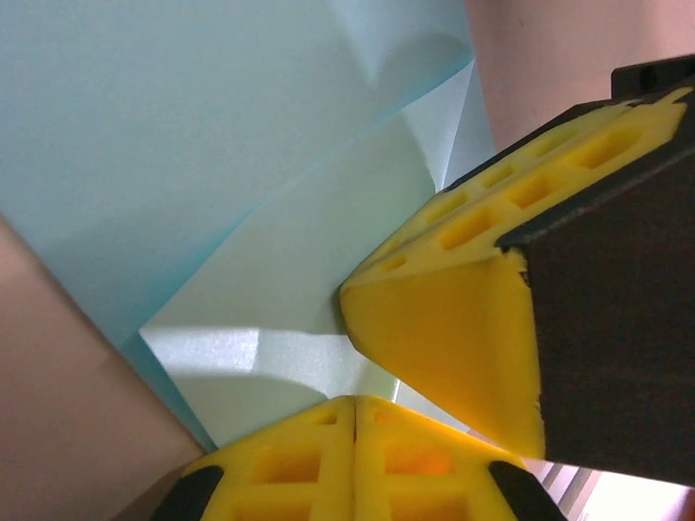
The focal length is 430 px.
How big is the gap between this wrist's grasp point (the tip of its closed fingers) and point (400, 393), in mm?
18

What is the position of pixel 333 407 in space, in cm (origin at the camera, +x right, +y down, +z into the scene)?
(-0.3, 2.9, 8.4)

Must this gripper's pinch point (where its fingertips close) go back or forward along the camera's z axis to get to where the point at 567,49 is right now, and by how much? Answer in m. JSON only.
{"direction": "forward", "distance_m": 0.042}

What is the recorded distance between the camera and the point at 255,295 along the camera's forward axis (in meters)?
0.07

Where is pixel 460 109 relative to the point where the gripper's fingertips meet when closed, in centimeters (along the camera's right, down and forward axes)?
(2.6, -7.2, 1.1)

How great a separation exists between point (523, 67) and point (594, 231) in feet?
0.28

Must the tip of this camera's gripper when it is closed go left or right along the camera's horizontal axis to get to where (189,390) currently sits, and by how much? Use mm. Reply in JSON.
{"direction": "left", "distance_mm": 27}

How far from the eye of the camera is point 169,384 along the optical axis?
0.220 feet

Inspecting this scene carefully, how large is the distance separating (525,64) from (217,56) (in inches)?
3.68

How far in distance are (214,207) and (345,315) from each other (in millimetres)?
34

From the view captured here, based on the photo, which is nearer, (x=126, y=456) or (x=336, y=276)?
(x=126, y=456)

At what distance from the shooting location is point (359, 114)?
8.4 centimetres

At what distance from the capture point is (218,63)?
64mm

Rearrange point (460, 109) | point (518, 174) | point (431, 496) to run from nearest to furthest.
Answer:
1. point (431, 496)
2. point (518, 174)
3. point (460, 109)

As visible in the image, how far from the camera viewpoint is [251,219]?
0.236 ft

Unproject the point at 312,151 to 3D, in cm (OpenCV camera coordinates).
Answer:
(-0.7, -2.0, 7.8)

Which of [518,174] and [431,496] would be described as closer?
[431,496]

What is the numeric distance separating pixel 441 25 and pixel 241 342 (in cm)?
8.0

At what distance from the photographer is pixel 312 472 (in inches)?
2.87

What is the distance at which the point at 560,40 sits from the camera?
0.13 metres

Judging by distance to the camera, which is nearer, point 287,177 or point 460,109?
point 287,177

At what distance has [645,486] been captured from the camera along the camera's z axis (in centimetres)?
33.2

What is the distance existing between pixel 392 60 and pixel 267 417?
7.5 centimetres

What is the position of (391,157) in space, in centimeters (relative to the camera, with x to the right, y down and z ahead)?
(0.9, -2.2, 9.1)

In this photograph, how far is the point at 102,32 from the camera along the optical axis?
2.12 inches

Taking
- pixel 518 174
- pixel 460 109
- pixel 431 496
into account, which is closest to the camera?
pixel 431 496

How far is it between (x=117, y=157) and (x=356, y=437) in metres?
0.06
